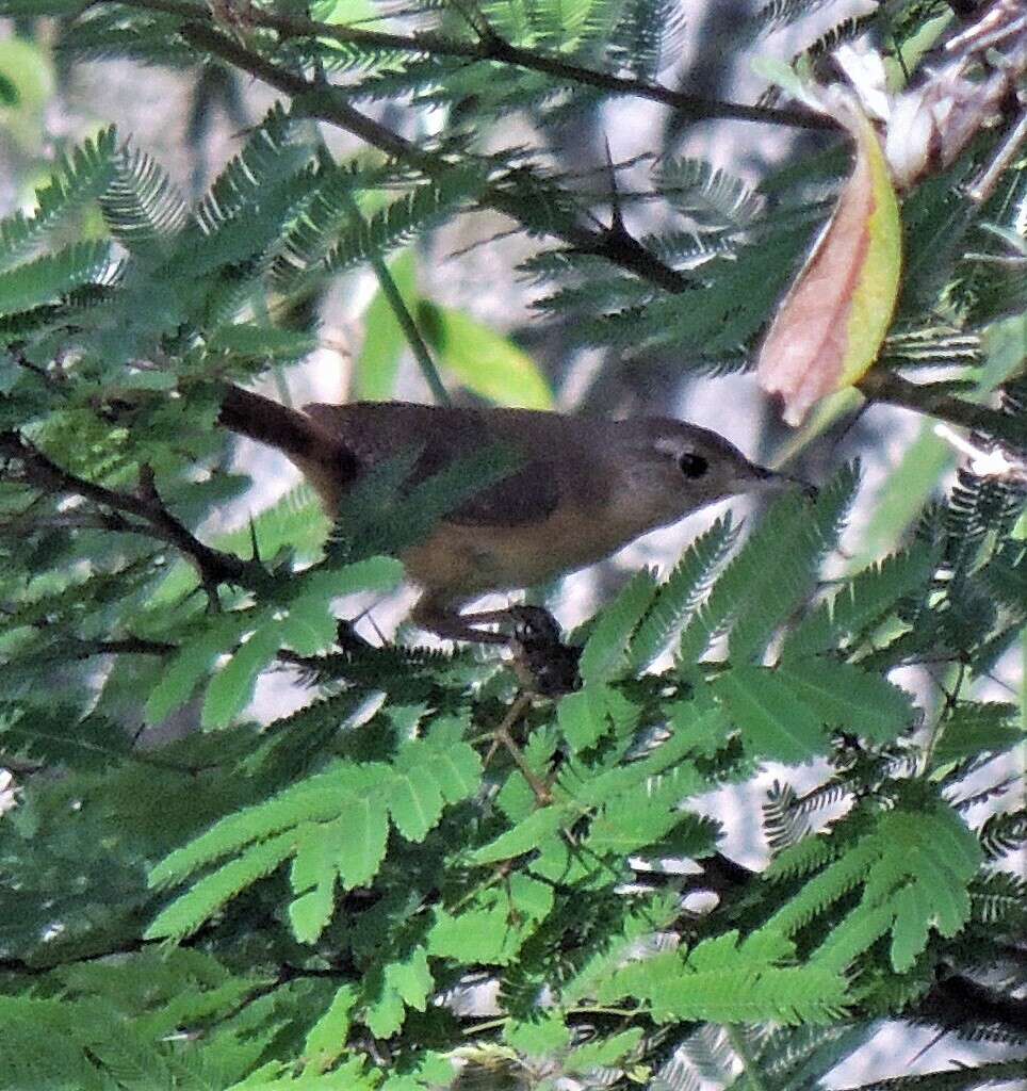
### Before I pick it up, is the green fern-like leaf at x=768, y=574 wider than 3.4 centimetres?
No.

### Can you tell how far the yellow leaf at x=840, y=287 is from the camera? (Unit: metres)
Around 0.361 metres.

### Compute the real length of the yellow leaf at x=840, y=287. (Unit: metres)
Around 0.051 metres.

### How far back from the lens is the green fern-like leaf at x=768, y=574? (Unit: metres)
Around 0.457 metres.

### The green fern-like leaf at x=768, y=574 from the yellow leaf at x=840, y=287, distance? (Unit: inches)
Around 4.3 inches.

